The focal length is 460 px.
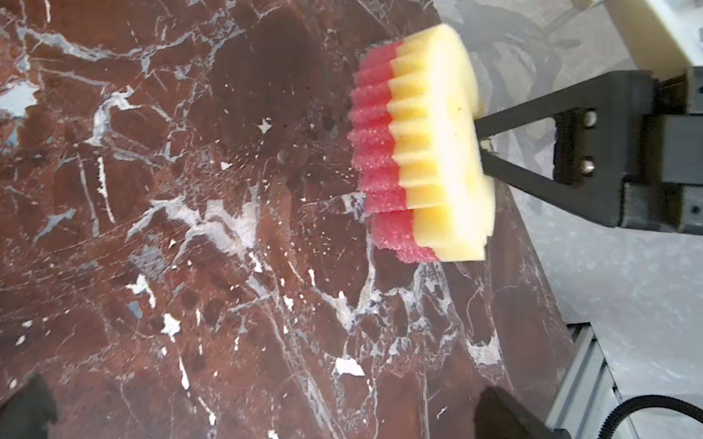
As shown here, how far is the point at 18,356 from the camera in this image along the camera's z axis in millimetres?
164

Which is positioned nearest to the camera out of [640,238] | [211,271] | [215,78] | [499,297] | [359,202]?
[211,271]

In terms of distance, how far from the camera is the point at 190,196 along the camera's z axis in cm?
24.5

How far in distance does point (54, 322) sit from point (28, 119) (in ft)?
0.283

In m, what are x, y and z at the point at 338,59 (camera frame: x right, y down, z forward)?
(-0.013, -0.135, 0.404)

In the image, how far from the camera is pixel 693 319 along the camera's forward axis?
65.3 centimetres

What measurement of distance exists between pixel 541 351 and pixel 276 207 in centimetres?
38.7

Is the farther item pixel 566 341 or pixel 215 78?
pixel 566 341

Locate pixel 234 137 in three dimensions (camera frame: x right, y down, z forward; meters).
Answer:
(-0.076, -0.050, 0.282)

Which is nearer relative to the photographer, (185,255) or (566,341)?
(185,255)

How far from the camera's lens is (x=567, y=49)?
2.103ft

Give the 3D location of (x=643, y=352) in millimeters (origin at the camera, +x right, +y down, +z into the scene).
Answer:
(354, 148, 689)

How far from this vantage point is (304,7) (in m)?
0.384

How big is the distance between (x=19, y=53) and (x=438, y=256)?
8.66 inches

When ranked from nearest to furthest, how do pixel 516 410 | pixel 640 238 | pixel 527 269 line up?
pixel 516 410
pixel 527 269
pixel 640 238

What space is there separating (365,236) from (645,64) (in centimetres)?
19.5

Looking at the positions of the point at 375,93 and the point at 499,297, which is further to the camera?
the point at 499,297

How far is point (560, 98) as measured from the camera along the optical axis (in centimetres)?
23.8

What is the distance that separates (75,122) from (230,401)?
0.154 m

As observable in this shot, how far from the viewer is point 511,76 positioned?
2.234 ft

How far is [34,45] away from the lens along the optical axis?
189mm

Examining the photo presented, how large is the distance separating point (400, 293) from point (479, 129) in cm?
16.5

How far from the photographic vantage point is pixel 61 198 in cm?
18.7
